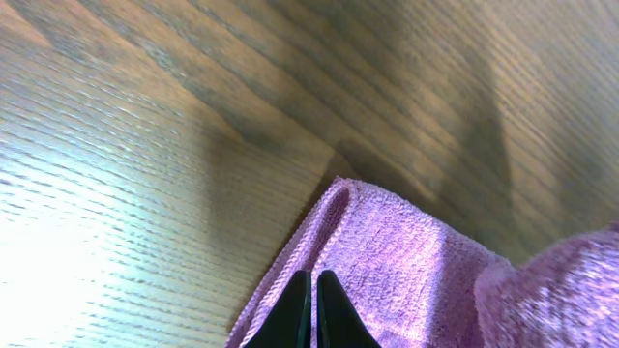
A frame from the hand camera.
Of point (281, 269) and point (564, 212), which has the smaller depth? point (281, 269)
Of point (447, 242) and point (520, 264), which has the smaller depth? point (447, 242)
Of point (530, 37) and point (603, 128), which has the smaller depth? point (530, 37)
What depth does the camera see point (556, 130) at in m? 0.226
